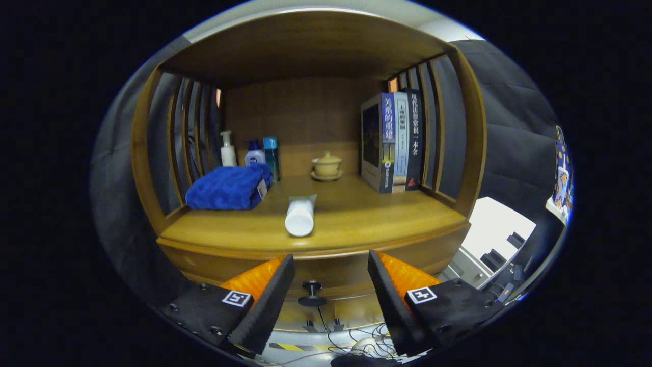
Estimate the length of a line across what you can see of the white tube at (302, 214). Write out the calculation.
Actual span ≈ 3.6 cm
Endpoints: (286, 213), (314, 216)
Span in pixels = √((314 − 286)² + (216 − 213)²) = 28 px
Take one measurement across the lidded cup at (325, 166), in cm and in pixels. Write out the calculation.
Actual span ≈ 7.6 cm
Endpoints: (313, 166), (340, 166)
Span in pixels = 340 − 313 = 27 px
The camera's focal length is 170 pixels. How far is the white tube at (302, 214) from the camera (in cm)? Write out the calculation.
Distance = focal length × actual span / span in pixels = 170 × 3.6 / 28 = 21.9 cm
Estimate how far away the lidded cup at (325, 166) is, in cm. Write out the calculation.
Distance = focal length × actual span / span in pixels = 170 × 7.6 / 27 = 47.9 cm
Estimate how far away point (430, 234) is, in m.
0.207
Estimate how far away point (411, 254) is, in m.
0.210
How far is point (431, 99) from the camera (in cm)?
26.8
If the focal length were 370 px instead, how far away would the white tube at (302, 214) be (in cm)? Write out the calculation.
Distance = focal length × actual span / span in pixels = 370 × 3.6 / 28 = 47.6 cm
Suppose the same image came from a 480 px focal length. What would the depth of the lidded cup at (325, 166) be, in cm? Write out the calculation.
Distance = focal length × actual span / span in pixels = 480 × 7.6 / 27 = 135.1 cm
